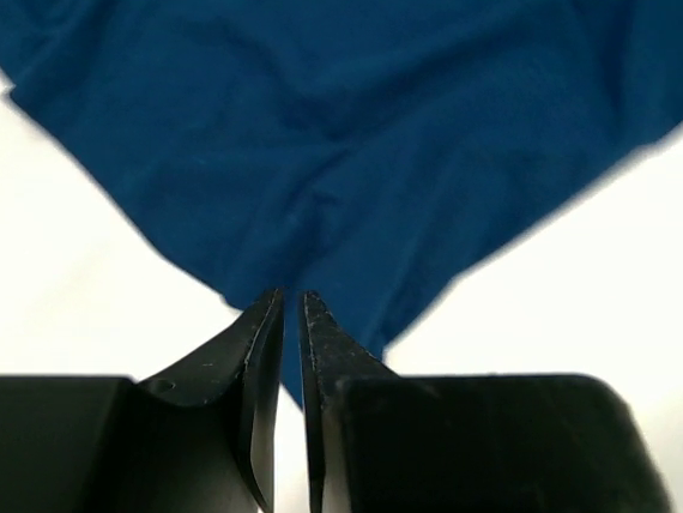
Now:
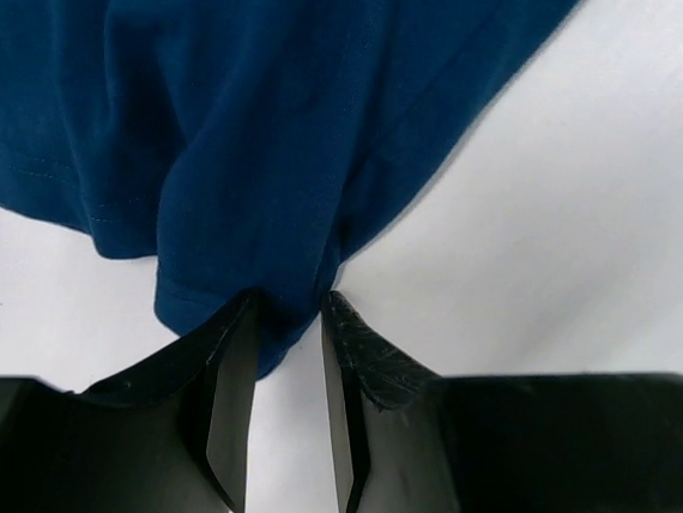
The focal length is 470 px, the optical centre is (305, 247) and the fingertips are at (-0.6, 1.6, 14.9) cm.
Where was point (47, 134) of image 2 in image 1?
[232, 226]
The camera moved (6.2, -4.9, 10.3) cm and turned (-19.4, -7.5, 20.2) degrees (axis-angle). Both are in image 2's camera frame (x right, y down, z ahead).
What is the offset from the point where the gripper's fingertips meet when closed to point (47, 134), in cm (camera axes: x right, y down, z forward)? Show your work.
In image 1: (232, 226)
Lens distortion: small
Without the rotation = (232, 226) rotated by (19.4, 7.5, -20.2) degrees = (259, 80)
Shift in x = 259 - 47 = 212 px
Pixels from centre = 259 - 305 = -46 px
Depth = (focal length * move right - pixels from centre * move ahead) / shift = (470 * 6.2 - (-46) * 10.3) / 212 = (2914 - (-473.8)) / 212 = 3387.8 / 212 = 16.0 cm
Right of the camera = (x - centre x) * depth / focal length = (47 - 305) * 16.0 / 470 = -8.8 cm
Down from the camera = (y - centre y) * depth / focal length = (134 - 247) * 16.0 / 470 = -3.8 cm
Offset = (right, down, depth) - fingertips = (-8.8, -3.8, 16.0) - (-0.6, 1.6, 14.9) = (-8.2, -5.4, 1.1) cm
Between the fingers? no
